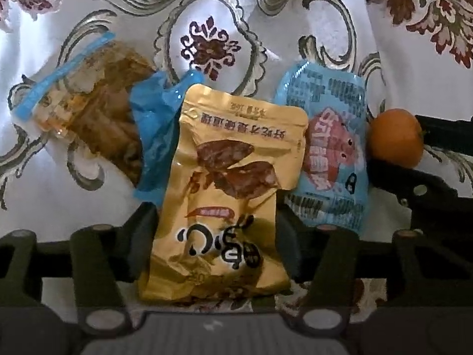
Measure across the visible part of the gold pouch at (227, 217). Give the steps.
Actual span ≈ 9.1 cm
Endpoints: (208, 301), (255, 100)
Apparent span = √((255 − 208)² + (301 − 100)²) = 206 px
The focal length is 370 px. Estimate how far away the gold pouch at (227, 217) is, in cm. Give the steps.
Distance from the camera = focal length × actual span / apparent span = 370 × 9.1 / 206 = 16.3 cm
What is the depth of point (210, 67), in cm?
19.7
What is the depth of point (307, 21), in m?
0.211
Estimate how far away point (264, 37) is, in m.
0.210
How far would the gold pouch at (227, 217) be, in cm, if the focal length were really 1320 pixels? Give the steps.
Distance from the camera = focal length × actual span / apparent span = 1320 × 9.1 / 206 = 58.3 cm
